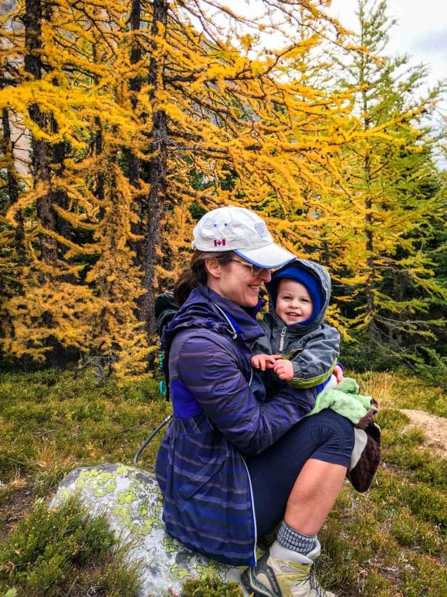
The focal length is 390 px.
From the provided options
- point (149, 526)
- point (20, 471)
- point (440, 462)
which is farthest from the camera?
point (440, 462)

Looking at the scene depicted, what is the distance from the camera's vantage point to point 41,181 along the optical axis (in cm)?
717

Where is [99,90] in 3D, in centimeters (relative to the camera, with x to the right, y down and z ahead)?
(-233, -389, 728)

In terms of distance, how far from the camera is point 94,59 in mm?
8258

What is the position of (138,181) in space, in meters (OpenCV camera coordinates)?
(-1.88, -2.61, 8.62)

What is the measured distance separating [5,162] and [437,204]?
12123 millimetres

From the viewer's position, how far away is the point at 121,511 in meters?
2.50

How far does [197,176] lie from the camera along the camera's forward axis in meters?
13.1

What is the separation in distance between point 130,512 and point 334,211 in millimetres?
5882

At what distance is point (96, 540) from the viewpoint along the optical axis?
221 cm

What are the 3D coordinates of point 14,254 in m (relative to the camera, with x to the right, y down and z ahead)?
(-4.94, -1.04, 9.20)

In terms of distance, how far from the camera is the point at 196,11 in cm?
667

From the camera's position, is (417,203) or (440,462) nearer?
(440,462)

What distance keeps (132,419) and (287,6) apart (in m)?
6.60

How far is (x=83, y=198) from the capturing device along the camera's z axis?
781cm

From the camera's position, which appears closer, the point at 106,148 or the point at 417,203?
the point at 106,148

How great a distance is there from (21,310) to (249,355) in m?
6.91

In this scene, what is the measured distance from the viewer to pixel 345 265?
1644cm

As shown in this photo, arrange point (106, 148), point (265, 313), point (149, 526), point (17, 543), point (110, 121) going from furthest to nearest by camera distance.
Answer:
point (106, 148) > point (110, 121) > point (265, 313) > point (149, 526) > point (17, 543)

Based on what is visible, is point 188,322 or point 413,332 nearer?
point 188,322

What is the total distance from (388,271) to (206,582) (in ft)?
52.0

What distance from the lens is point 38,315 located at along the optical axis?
7.35 metres

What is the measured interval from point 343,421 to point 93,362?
6.30 metres
